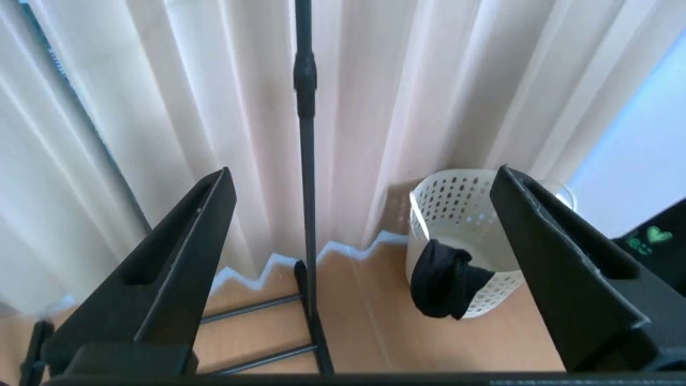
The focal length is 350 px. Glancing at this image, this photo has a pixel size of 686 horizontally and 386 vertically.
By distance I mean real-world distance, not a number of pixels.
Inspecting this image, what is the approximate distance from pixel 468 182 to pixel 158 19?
95.0 cm

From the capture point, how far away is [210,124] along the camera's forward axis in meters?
0.711

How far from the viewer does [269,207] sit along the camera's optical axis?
104.0 centimetres

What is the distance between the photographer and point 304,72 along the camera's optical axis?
48.0cm

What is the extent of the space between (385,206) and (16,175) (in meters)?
0.927

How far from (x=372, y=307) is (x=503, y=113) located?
698mm

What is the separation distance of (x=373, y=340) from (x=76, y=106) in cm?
92.9

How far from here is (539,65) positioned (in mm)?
865

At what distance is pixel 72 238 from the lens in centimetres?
85.8

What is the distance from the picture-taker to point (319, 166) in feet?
3.141

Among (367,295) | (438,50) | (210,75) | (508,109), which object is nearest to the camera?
(210,75)

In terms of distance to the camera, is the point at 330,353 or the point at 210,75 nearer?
the point at 210,75

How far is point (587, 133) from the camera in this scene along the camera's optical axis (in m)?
1.119

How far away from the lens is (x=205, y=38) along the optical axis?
2.030 feet

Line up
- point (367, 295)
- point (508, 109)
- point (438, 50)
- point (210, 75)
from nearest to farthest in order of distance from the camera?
point (210, 75) < point (438, 50) < point (508, 109) < point (367, 295)

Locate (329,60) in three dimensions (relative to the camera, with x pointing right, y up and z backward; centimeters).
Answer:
(-2.4, 28.1, -76.1)

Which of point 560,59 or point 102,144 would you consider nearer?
point 102,144

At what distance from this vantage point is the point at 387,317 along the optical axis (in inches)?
43.45

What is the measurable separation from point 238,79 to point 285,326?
2.392 feet

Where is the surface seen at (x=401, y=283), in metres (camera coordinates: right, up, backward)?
(0.206, -0.314, -1.192)

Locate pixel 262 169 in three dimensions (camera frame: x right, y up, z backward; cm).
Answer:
(-20.7, 5.5, -93.2)

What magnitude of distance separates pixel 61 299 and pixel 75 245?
317mm

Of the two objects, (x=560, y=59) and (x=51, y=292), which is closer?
(x=560, y=59)
